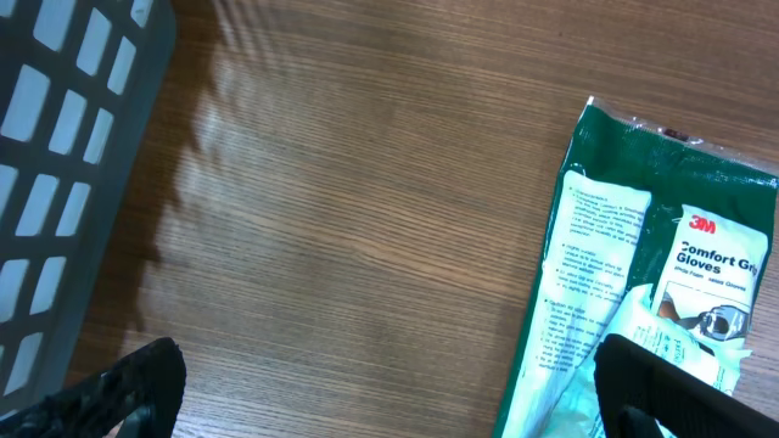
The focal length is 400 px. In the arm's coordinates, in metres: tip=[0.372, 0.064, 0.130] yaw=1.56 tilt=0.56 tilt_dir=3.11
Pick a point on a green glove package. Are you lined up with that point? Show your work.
Green glove package: at (663, 205)
Going straight down, the gripper lands at: (385, 300)
Error right in the picture ≈ 0.164 m
Error up in the picture ≈ 0.059 m
Picture right, in the arm's axes = (cos(yaw), sin(yaw)) = (cos(1.56), sin(1.56)) = (0.011, 1.000)
Picture up, in the arm's axes = (-sin(yaw), cos(yaw)) = (-1.000, 0.011)
Move = error right × picture right + error up × picture up = 0.164 × (0.011, 1.000) + 0.059 × (-1.000, 0.011) = (-0.057, 0.165) m
Target = tip + move = (0.372, 0.064) + (-0.057, 0.165) = (0.315, 0.229) m
Length of the move = √((-0.057)² + 0.165²) = 0.175 m
Lined up (within 0.02 m)? 0.175 ≥ 0.02, so no
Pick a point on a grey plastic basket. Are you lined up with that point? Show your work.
Grey plastic basket: at (85, 48)
Going straight down, the gripper lands at: (385, 300)
Error right in the picture ≈ -0.128 m
Error up in the picture ≈ 0.112 m
Picture right, in the arm's axes = (cos(yaw), sin(yaw)) = (cos(1.56), sin(1.56)) = (0.011, 1.000)
Picture up, in the arm's axes = (-sin(yaw), cos(yaw)) = (-1.000, 0.011)
Move = error right × picture right + error up × picture up = -0.128 × (0.011, 1.000) + 0.112 × (-1.000, 0.011) = (-0.113, -0.127) m
Target = tip + move = (0.372, 0.064) + (-0.113, -0.127) = (0.259, -0.063) m
Length of the move = √((-0.113)² + (-0.127)²) = 0.170 m
Lined up (within 0.02 m)? 0.170 ≥ 0.02, so no
